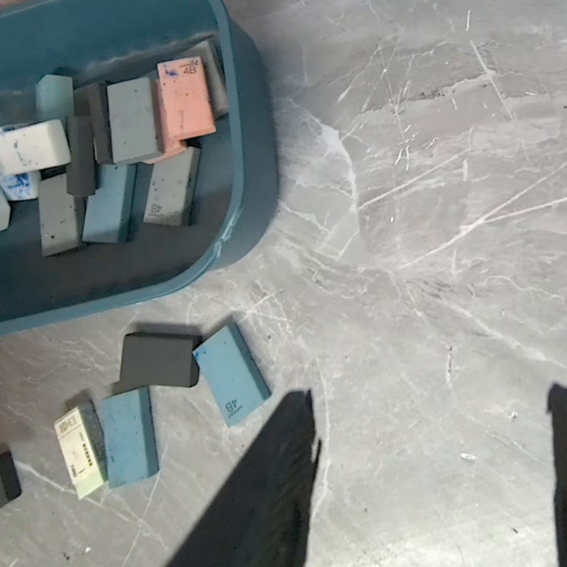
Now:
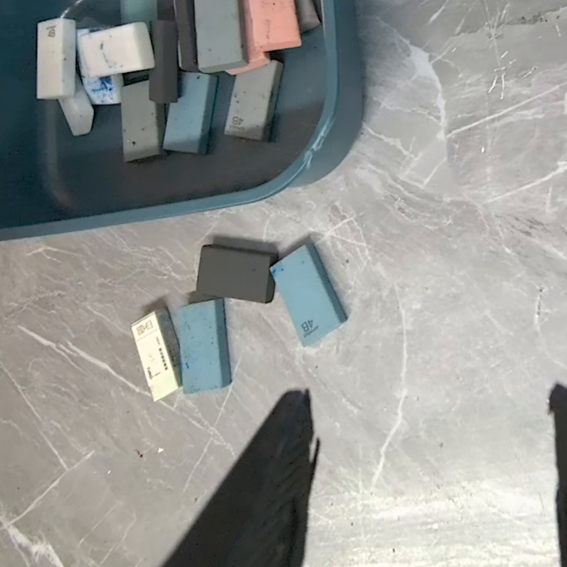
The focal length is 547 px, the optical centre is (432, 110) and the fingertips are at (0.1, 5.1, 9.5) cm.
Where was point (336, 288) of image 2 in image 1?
[259, 365]
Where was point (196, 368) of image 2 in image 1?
[122, 460]
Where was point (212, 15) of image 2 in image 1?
[125, 109]
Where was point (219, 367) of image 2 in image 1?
[145, 457]
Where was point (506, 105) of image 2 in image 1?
[411, 175]
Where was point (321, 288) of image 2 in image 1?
[244, 366]
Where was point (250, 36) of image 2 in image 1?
[164, 126]
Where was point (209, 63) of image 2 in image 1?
[124, 156]
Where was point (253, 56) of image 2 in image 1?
[168, 145]
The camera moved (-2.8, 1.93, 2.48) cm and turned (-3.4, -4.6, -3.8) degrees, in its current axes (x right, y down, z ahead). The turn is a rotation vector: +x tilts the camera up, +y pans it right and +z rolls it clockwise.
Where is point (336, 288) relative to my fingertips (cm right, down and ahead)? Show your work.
In image 1: (259, 365)
Lens distortion: small
With the camera's turn undone = (259, 365) rotated by (3.4, 4.6, 3.8) degrees = (295, 311)
Disparity in x = 295 - 336 = -41 px
Pixels from centre = 295 - 432 = -137 px
Depth = (focal length × move right - pixels from centre × move ahead) / disparity = (547 × (-2.8) - (-137) × 2.48) / (-41) = (-1531.6 - (-339.76)) / (-41) = -1191.84 / (-41) = 29.1 cm
Right of the camera ≈ -5.1 cm
Down from the camera ≈ 8.8 cm
From the fingertips = (right, down, depth) - fingertips = (-5.1, 8.8, 29.1) - (0.1, 5.1, 9.5) = (-5.2, 3.7, 19.6) cm
Between the fingers? no
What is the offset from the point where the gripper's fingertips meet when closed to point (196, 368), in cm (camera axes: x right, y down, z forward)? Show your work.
In image 1: (122, 460)
Lens distortion: small
With the camera's turn undone = (122, 460) rotated by (3.4, 4.6, 3.8) degrees = (167, 385)
Disparity in x = 167 - 196 = -29 px
Pixels from centre = 167 - 432 = -265 px
Depth = (focal length × move right - pixels from centre × move ahead) / disparity = (547 × (-2.8) - (-265) × 2.48) / (-29) = (-1531.6 - (-657.2)) / (-29) = -874.4 / (-29) = 30.2 cm
Right of the camera ≈ -13.0 cm
Down from the camera ≈ 13.3 cm
From the fingertips = (right, down, depth) - fingertips = (-13.0, 13.3, 30.2) - (0.1, 5.1, 9.5) = (-13.1, 8.2, 20.7) cm
Between the fingers? no
